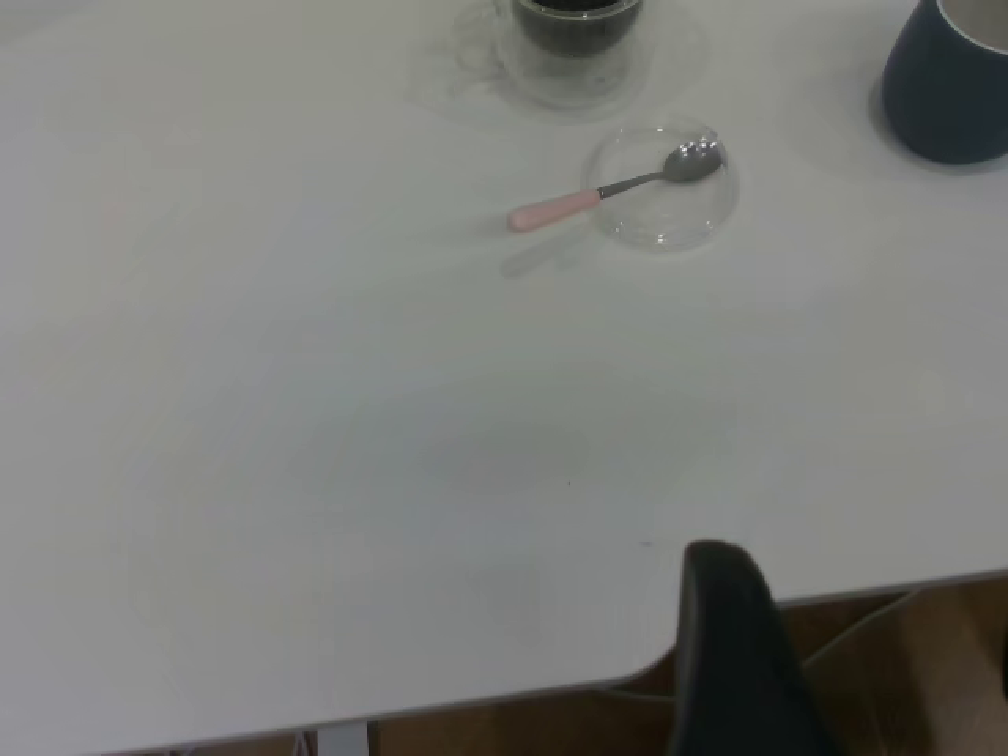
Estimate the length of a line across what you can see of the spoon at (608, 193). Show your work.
Real size ≈ 13.1 cm
Endpoints: (514, 231), (718, 151)
Size in pixels = √((718 - 514)² + (231 - 151)²) = 219 px
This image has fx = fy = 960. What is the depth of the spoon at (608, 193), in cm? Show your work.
Depth = focal length × real size / size in pixels = 960 × 13.1 / 219 = 57.4 cm
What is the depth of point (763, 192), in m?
0.56
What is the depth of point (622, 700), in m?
1.20
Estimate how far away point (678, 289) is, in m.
0.54
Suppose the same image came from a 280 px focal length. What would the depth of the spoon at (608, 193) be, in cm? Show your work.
Depth = focal length × real size / size in pixels = 280 × 13.1 / 219 = 16.7 cm
